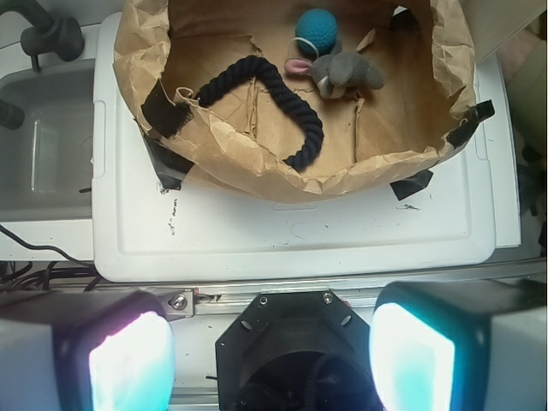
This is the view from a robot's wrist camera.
The point at (x=253, y=148) or the point at (x=79, y=50): which one is farther away from the camera? Answer: The point at (x=79, y=50).
Checking: how far is the point at (x=29, y=68) from my camera right now (centimetres)? Answer: 31.0cm.
Measured from the camera, is the point at (x=50, y=202) farther than the point at (x=400, y=52)? Yes or no? Answer: Yes.
The point at (x=374, y=139): less than 10cm from camera? Yes or no? Answer: No.
If I'm looking through this camera, how far away is the point at (x=68, y=204) (centimetres)? Answer: 31.9cm.
Quick check: how far is the point at (x=79, y=50) from the point at (x=29, y=68) (centimetres)? Answer: 7.1cm.
Not the pixel distance, the real one: how far is the point at (x=400, y=52) from the point at (x=68, y=204) (centimetres)? Answer: 40.2cm.
